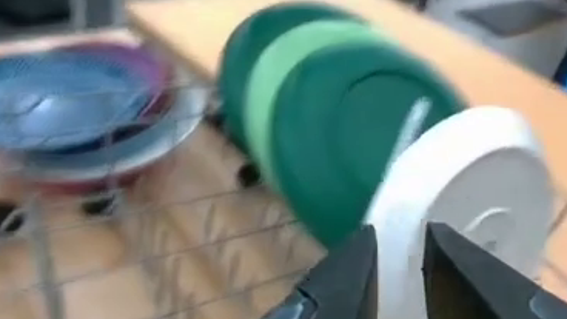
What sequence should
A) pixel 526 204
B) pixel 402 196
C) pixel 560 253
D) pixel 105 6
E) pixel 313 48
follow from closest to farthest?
pixel 402 196 < pixel 526 204 < pixel 313 48 < pixel 560 253 < pixel 105 6

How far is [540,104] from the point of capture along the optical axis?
3.370ft

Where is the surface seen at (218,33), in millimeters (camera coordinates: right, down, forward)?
(-128, -254, 1047)

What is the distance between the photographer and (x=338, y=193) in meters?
0.43

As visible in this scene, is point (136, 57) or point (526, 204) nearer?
point (526, 204)

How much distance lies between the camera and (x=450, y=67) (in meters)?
1.11

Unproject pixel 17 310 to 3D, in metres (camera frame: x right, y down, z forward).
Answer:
(-0.234, 0.135, 0.484)

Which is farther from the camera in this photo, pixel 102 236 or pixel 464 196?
pixel 102 236

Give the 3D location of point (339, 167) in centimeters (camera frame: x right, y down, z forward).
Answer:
(5.0, 0.7, 44.2)

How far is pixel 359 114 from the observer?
470 mm

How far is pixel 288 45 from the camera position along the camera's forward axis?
1.664 ft

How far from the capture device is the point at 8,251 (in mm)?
536

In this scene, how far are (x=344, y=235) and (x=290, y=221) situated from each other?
21.2 centimetres

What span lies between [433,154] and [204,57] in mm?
670

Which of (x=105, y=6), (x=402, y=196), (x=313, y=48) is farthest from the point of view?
(x=105, y=6)

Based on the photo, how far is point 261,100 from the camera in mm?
482

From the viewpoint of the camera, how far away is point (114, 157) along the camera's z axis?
0.58 metres

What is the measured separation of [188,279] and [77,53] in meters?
0.34

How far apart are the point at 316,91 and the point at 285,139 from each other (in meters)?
0.06

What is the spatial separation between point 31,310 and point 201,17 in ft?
2.47

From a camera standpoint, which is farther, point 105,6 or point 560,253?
point 105,6

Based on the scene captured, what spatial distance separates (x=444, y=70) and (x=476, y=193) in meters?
0.79

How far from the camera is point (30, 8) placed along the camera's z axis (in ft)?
8.06
